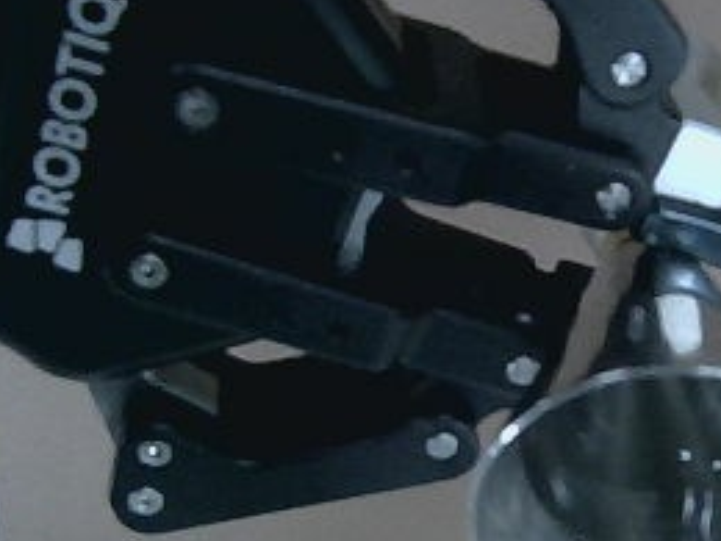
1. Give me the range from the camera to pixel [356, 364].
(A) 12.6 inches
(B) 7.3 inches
(B) 7.3 inches
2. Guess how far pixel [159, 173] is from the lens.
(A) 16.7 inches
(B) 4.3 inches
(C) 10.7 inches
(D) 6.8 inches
(D) 6.8 inches
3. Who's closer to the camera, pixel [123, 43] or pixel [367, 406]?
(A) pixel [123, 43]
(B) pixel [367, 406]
(A) pixel [123, 43]
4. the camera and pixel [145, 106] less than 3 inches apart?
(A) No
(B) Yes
(A) No
